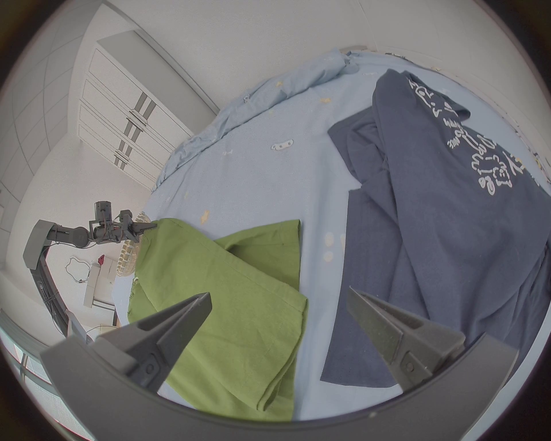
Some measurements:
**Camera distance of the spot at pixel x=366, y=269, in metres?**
About 0.118 metres

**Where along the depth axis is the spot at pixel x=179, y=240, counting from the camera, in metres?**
About 0.278 metres

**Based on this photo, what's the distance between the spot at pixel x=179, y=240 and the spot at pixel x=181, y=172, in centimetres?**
About 62.8 centimetres

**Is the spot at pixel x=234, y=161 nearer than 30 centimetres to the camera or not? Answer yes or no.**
No

